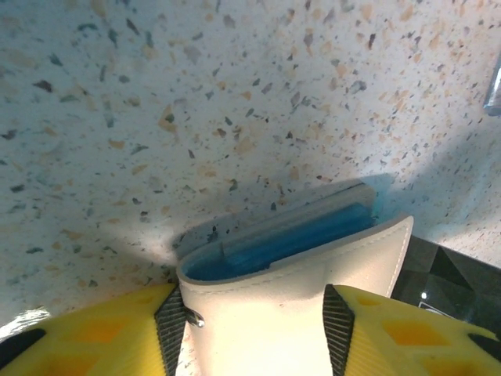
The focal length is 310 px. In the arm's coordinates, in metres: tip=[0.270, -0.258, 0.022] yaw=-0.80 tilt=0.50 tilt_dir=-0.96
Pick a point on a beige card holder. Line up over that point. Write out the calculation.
Beige card holder: pixel (290, 274)
Where the gripper would land: (254, 299)
Gap right in the image ≈ 0.009 m
Gap up in the image ≈ 0.012 m
Image right, in the arm's axes = (cos(yaw), sin(yaw)) = (cos(-0.80), sin(-0.80)) = (0.697, -0.717)
Image up, in the arm's axes = (-sin(yaw), cos(yaw)) = (0.717, 0.697)
Move = gap right × image right + gap up × image up = 0.009 × (0.697, -0.717) + 0.012 × (0.717, 0.697) = (0.015, 0.002) m
Goal = tip + move = (0.270, -0.258) + (0.015, 0.002) = (0.285, -0.256) m
Distance to move = √(0.015² + 0.002²) = 0.015 m
Lined up to begin with (within 0.02 m)? 0.015 < 0.02, so yes
